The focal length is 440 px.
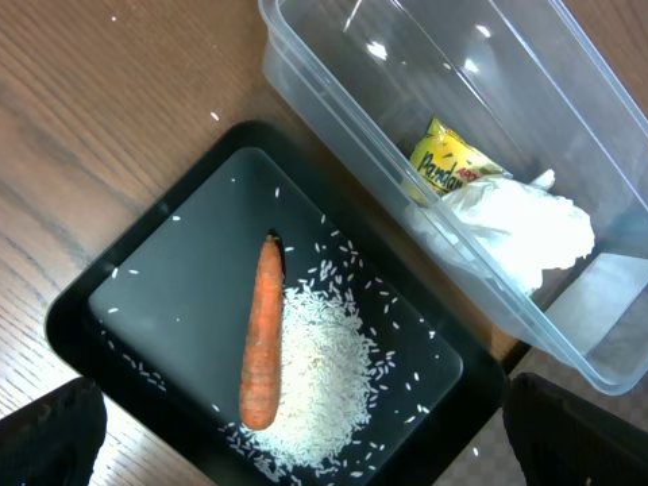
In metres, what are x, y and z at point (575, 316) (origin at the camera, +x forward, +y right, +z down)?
(0.344, 0.192, 0.056)

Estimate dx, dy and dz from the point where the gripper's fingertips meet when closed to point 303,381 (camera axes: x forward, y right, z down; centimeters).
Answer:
(22.7, -1.0, 6.8)

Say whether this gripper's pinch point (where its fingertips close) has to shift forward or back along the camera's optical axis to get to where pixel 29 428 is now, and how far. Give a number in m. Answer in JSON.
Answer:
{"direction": "back", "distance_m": 0.026}

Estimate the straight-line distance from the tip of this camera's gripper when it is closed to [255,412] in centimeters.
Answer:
21.4

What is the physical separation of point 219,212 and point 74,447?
0.742ft

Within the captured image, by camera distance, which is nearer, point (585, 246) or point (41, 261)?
point (41, 261)

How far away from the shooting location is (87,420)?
8.6cm

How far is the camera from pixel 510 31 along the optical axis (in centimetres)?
28.5

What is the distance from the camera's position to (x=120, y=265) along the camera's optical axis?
28.3cm

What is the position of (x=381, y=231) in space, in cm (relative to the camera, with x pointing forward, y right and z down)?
(33.5, 4.3, -0.9)

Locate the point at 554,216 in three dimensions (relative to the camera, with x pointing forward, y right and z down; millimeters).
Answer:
(313, 160, -18)

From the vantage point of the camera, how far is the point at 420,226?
1.019 ft

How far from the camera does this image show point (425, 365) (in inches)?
13.73

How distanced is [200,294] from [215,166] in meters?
0.088

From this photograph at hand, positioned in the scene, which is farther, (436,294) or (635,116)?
(436,294)

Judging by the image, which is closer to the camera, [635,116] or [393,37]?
[635,116]

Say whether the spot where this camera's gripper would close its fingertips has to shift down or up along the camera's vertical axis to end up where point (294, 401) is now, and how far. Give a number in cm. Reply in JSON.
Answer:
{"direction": "down", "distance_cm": 8.3}

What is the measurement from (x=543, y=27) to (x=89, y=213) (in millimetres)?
304

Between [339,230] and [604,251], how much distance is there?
22.5cm

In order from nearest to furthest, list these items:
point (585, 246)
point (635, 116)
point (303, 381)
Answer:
point (635, 116), point (303, 381), point (585, 246)

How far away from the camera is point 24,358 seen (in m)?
0.273

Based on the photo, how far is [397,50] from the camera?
326 millimetres

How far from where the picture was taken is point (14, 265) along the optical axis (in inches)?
10.55

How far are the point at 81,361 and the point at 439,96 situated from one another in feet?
1.031

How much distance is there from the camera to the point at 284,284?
31.2cm

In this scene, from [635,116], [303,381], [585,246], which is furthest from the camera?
[585,246]

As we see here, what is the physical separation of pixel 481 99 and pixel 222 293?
24.5 centimetres
